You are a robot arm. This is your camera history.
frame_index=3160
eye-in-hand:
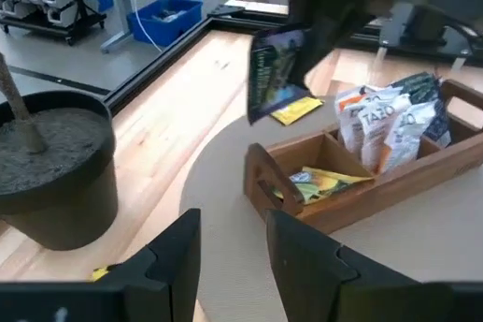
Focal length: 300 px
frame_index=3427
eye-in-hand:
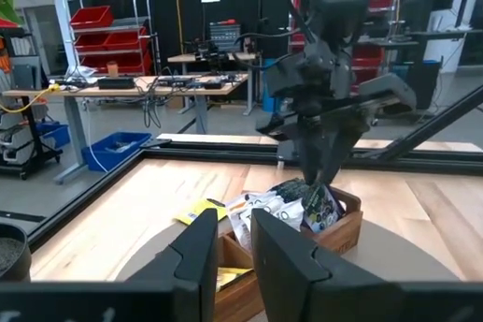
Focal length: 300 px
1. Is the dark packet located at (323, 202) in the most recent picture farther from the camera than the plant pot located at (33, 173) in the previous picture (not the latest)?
Yes.
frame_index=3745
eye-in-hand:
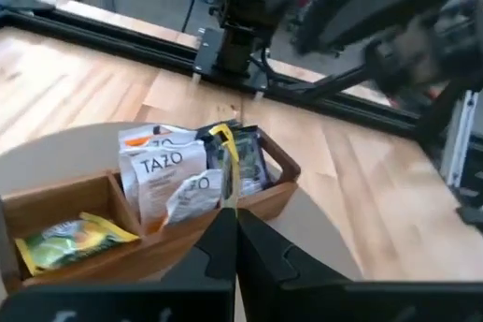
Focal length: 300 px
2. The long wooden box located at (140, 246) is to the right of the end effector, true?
No.
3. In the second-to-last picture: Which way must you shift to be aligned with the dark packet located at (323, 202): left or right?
right
